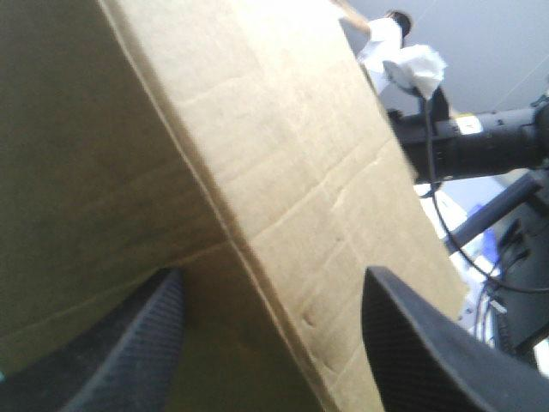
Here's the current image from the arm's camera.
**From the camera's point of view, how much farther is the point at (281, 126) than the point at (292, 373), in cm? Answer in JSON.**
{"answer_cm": 3.1}

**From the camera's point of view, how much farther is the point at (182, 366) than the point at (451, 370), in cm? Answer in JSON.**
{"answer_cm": 5.7}

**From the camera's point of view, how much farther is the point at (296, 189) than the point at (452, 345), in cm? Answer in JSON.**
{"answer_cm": 6.6}

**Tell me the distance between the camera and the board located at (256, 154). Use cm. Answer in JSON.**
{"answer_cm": 13.1}

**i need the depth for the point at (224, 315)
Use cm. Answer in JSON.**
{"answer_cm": 11.8}

